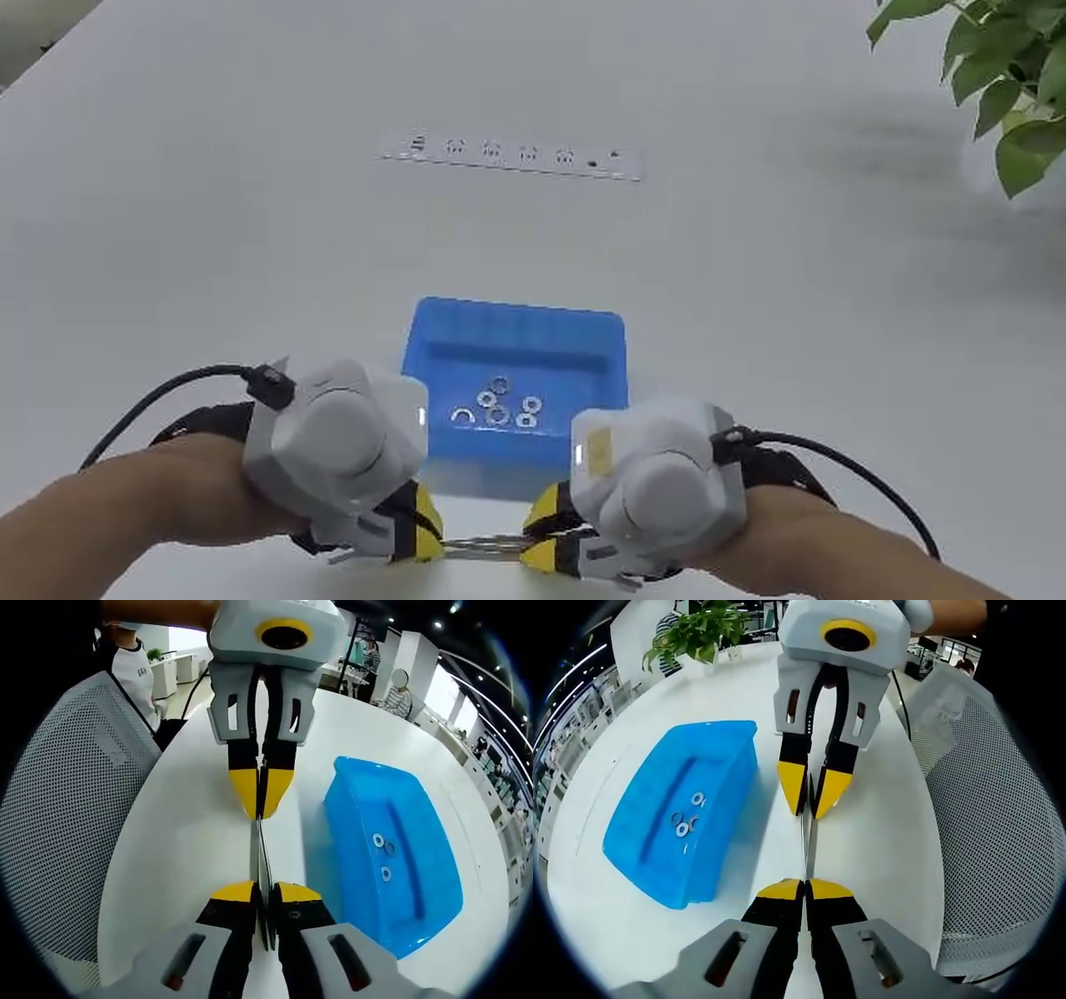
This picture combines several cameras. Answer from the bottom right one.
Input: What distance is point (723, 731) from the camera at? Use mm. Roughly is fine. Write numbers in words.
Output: One hundred sixty-one millimetres
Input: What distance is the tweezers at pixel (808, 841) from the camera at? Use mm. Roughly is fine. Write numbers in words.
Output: One hundred forty-six millimetres
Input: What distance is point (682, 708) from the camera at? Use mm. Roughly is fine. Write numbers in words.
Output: Three hundred one millimetres
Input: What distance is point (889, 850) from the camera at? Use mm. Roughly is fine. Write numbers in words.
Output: One hundred forty-one millimetres
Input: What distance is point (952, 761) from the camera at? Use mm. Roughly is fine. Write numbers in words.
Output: One hundred ninety-four millimetres
